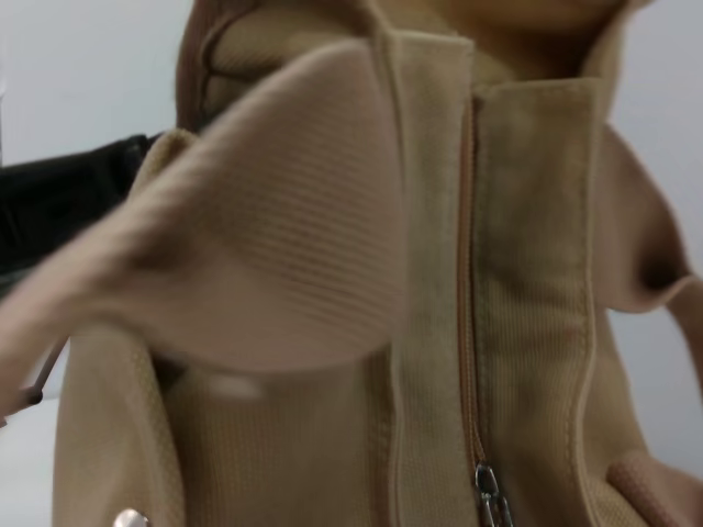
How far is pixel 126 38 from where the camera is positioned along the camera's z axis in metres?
0.724

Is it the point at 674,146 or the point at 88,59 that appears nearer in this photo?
the point at 674,146

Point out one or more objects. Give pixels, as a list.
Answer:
- brown zipper (469, 275)
- bag (538, 275)

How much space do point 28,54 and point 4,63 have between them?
24 mm

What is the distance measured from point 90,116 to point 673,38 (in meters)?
0.563

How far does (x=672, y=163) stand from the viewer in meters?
0.516

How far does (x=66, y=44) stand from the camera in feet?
2.273

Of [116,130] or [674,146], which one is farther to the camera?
[116,130]

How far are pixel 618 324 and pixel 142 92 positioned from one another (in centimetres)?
54.6

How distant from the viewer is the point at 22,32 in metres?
0.669

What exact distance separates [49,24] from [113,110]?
0.101m

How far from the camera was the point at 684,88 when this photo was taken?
506 mm

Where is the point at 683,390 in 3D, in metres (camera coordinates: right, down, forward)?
(0.252, 0.097, 0.520)

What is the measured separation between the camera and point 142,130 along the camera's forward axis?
0.744m

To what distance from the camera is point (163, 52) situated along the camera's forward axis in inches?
29.39

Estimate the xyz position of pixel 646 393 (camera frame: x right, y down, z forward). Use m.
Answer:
(0.232, 0.104, 0.542)

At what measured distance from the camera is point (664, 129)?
1.705 ft
